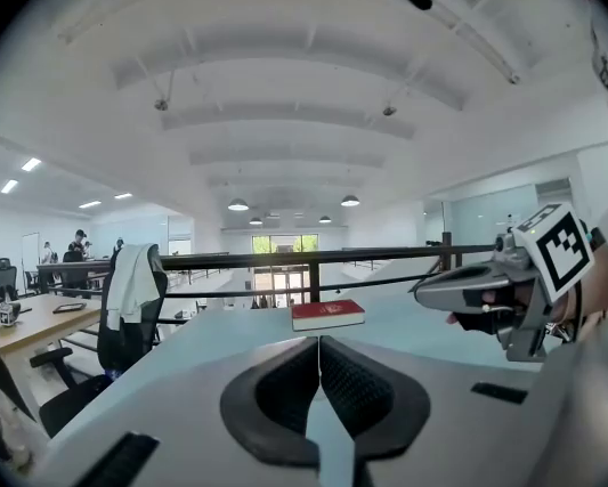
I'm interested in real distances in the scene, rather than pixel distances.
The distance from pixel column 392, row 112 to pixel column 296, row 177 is 11.5 ft.
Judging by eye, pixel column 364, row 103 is 9.2 ft from the camera.
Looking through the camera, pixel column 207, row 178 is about 15.8 ft away.
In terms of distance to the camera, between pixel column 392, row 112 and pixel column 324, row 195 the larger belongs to pixel column 324, row 195.
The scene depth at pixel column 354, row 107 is 9.7 ft.
